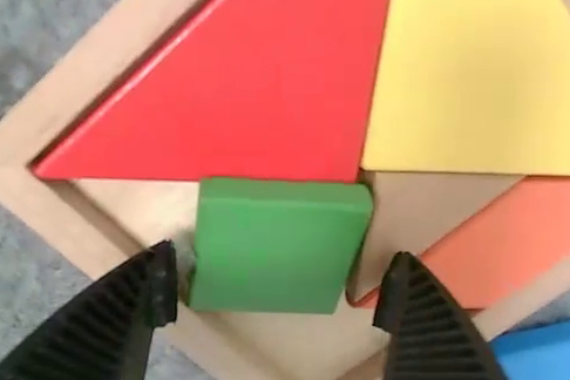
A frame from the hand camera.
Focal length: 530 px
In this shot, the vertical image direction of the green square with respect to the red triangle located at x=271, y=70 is down.
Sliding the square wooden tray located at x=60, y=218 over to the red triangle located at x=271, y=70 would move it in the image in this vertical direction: up.
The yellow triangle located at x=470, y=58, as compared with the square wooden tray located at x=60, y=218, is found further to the right in the image.
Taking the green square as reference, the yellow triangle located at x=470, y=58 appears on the right side in the photo.
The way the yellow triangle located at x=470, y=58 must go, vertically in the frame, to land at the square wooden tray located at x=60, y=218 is down.
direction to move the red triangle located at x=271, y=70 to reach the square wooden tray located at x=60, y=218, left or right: left
